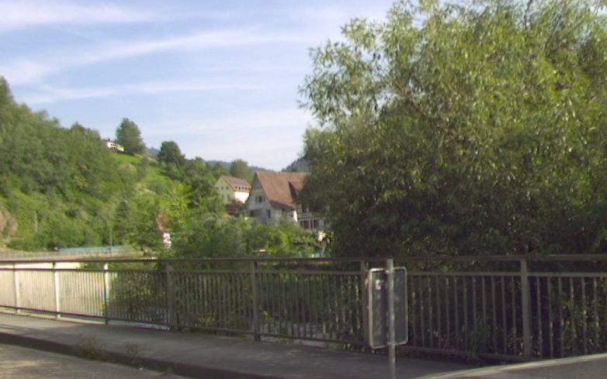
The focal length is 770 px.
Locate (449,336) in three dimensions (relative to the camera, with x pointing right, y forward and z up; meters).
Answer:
(1.65, 8.57, -1.62)

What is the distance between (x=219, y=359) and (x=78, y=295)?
6683 millimetres

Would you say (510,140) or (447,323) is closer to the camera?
(510,140)

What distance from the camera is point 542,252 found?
28.5ft

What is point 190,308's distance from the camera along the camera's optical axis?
41.3 ft

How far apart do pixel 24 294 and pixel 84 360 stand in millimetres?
7076

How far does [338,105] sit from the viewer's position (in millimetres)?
9834

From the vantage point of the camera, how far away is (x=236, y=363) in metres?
9.73

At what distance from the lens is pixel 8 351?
1394 cm

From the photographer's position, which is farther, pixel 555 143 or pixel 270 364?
pixel 270 364

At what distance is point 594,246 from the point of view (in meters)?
8.02

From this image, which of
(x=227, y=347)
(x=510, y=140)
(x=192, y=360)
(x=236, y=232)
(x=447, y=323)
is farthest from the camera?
(x=236, y=232)

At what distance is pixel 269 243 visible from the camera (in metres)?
13.7

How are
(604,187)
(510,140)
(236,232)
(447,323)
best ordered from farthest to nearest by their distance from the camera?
(236,232) > (447,323) > (510,140) > (604,187)

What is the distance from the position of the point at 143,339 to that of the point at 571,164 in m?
7.85

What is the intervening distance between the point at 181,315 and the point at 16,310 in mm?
6651

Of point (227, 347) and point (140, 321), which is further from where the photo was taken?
point (140, 321)

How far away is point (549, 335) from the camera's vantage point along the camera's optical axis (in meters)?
8.97

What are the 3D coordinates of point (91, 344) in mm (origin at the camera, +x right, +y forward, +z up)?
(-3039, 11825, -2227)

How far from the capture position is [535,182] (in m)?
8.64

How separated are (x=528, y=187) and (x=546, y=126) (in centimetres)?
136

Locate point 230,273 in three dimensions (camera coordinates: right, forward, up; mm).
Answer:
(-1028, 11677, -1219)

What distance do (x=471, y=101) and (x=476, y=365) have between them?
3.29 m
